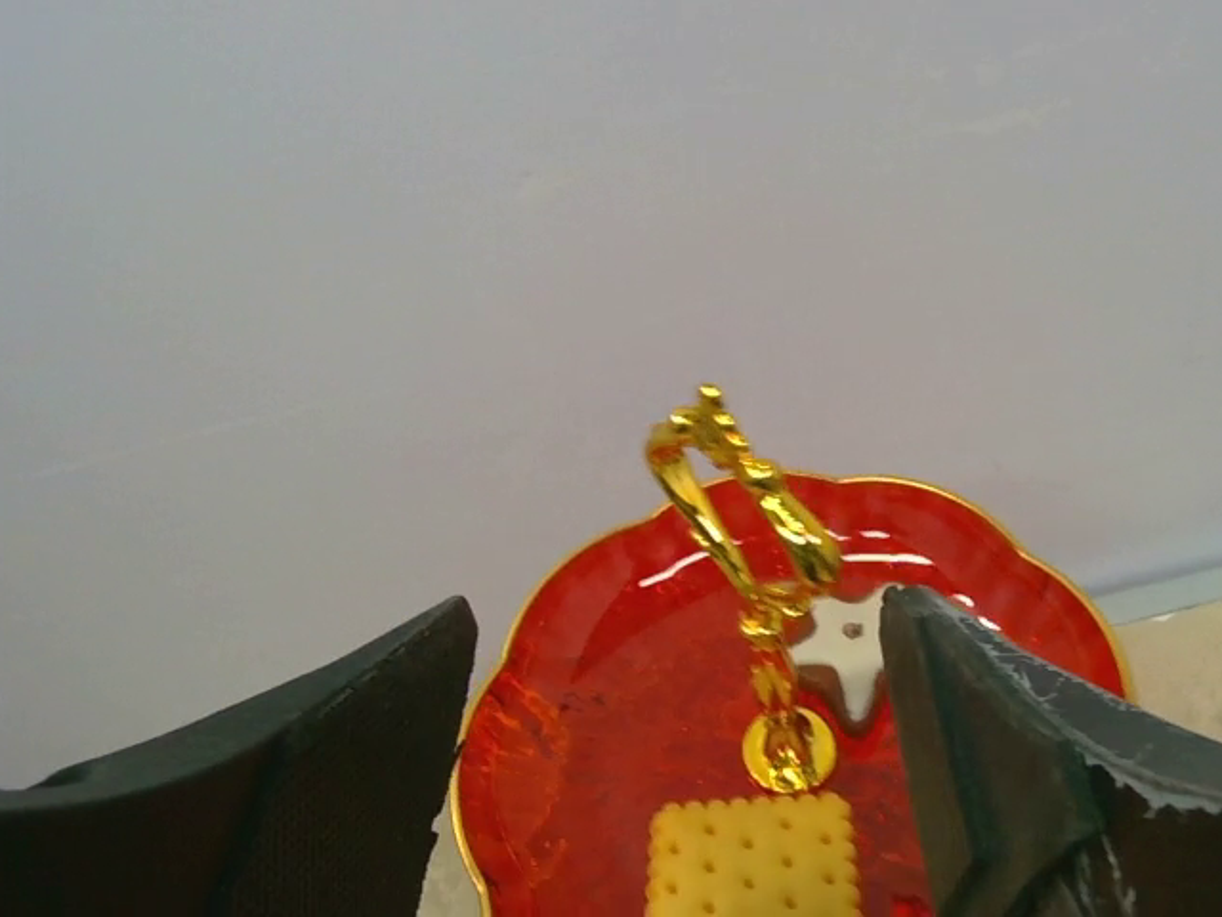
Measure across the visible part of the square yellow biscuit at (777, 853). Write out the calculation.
Physical size ≈ 4.7 cm
Opposite edges: (650, 853), (856, 853)
Apparent size = 856 − 650 = 206 px
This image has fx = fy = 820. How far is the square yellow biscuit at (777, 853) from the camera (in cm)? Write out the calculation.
Depth = focal length × physical size ÷ apparent size = 820 × 4.7 ÷ 206 = 18.7 cm
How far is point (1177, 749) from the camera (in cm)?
7.4
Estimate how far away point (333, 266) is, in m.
0.318
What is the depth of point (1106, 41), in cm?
30.2
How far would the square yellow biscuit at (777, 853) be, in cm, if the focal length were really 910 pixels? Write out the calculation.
Depth = focal length × physical size ÷ apparent size = 910 × 4.7 ÷ 206 = 20.8 cm
